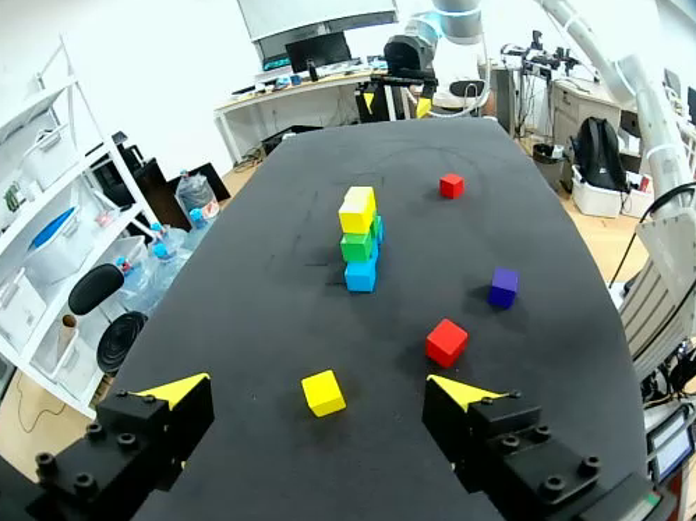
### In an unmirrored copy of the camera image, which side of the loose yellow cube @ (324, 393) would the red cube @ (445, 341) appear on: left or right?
right

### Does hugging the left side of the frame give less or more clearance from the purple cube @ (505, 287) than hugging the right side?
more

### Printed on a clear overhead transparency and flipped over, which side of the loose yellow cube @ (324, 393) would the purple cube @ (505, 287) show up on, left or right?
left

